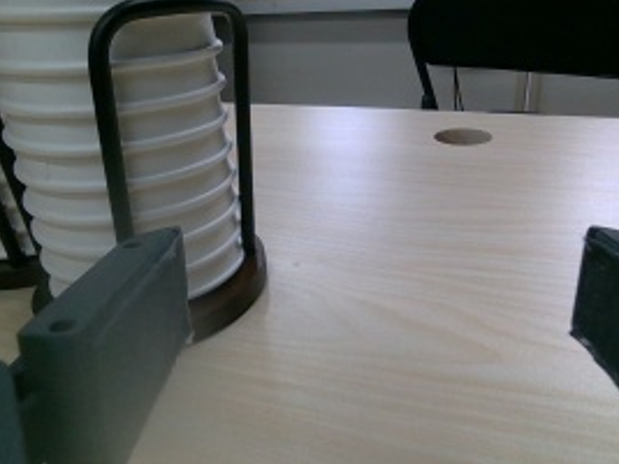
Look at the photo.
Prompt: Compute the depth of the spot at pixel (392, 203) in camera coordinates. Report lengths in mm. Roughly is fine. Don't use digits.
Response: three hundred twenty-one millimetres

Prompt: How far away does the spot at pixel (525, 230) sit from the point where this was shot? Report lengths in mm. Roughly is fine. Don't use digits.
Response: two hundred seventy-six millimetres

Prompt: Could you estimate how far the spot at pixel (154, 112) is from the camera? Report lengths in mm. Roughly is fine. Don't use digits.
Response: one hundred eighty-two millimetres

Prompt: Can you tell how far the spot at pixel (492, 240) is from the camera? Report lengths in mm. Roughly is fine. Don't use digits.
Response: two hundred sixty-nine millimetres

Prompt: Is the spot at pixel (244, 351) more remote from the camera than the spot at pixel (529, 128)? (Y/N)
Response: N

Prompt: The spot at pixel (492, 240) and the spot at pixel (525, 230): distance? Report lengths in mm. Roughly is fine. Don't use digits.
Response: twenty-three millimetres

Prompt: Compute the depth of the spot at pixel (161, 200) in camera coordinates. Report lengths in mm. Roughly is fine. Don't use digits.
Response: one hundred ninety-five millimetres

